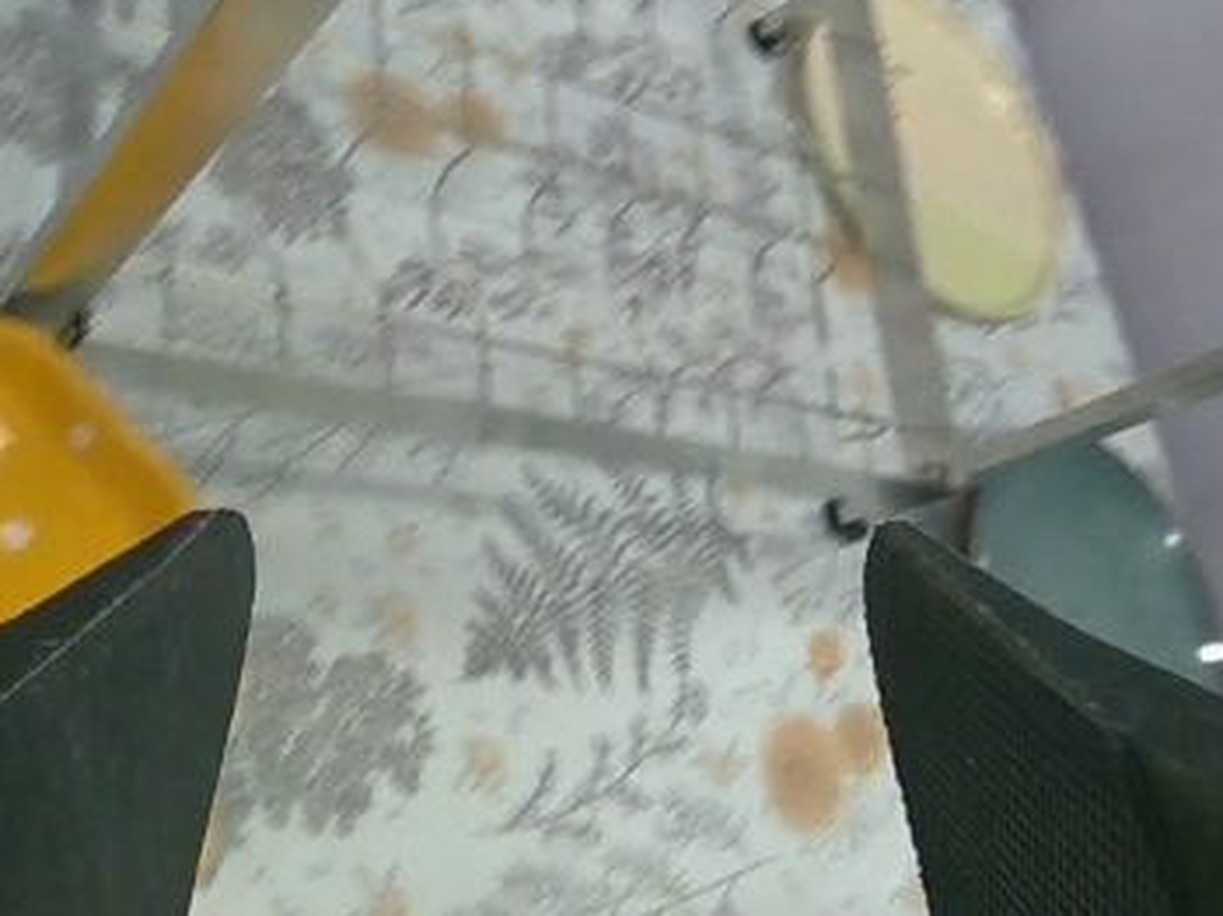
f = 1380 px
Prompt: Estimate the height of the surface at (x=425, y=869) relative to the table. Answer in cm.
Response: 0.0 centimetres

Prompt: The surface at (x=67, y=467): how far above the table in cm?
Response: 6.7 centimetres

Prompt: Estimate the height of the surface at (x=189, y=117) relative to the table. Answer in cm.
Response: 17.5 centimetres

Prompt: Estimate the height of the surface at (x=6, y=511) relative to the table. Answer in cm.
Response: 6.5 centimetres

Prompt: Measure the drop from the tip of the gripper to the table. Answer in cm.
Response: 29.3 centimetres

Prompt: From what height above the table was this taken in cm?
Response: 41.0 centimetres

